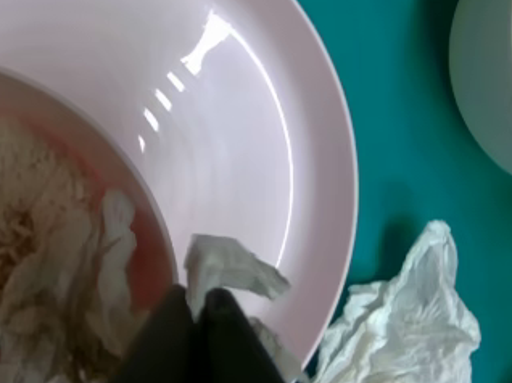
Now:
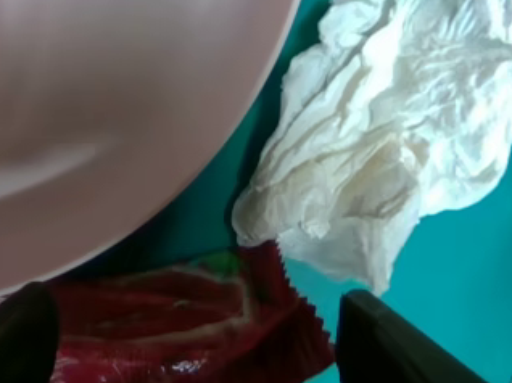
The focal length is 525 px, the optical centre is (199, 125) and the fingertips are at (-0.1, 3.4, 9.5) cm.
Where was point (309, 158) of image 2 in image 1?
out of view
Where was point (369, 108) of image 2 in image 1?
[370, 360]
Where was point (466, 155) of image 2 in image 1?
out of view
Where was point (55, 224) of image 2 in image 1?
out of view
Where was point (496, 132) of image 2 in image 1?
out of view
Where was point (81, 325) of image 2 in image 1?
out of view
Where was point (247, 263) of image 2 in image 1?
out of view
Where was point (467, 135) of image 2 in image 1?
out of view
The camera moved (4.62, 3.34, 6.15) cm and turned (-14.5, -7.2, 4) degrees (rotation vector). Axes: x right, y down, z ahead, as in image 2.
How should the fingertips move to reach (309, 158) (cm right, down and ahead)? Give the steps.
Match in image 1: out of view, so can't triangulate
Estimated depth ≈ 11.7 cm
Right of the camera = (x − centre x) × depth / focal length = (309 − 199) × 11.7 / 525 = 2.5 cm
Down from the camera = (y − centre y) × depth / focal length = (158 − 125) × 11.7 / 525 = 0.7 cm
From the fingertips = (right, down, depth) − fingertips = (2.5, 0.7, 11.7) − (-0.1, 3.4, 9.5) = (2.6, -2.7, 2.2) cm
Between the fingers? no
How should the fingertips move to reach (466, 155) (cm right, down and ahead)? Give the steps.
Match in image 1: out of view, so can't triangulate
Estimated depth ≈ 11.1 cm
Right of the camera = (x − centre x) × depth / focal length = (466 − 199) × 11.1 / 525 = 5.6 cm
Down from the camera = (y − centre y) × depth / focal length = (155 − 125) × 11.1 / 525 = 0.6 cm
From the fingertips = (right, down, depth) − fingertips = (5.6, 0.6, 11.1) − (-0.1, 3.4, 9.5) = (5.7, -2.8, 1.6) cm
Between the fingers? no
